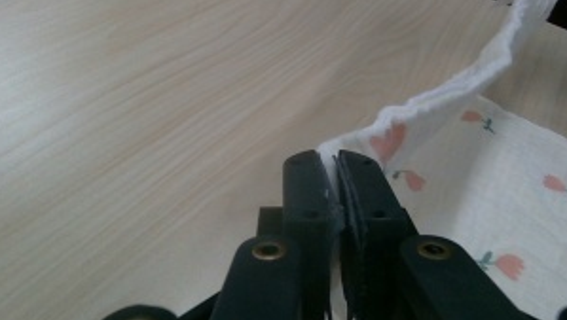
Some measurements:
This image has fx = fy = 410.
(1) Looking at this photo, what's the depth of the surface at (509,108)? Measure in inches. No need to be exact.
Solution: roughly 13 in
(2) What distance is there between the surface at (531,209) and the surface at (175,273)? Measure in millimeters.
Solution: roughly 224 mm
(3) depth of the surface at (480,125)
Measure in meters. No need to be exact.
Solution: roughly 0.32 m
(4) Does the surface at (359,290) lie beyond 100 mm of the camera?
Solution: no
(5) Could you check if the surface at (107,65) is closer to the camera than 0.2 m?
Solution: no
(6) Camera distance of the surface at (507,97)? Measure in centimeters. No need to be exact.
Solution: roughly 35 cm
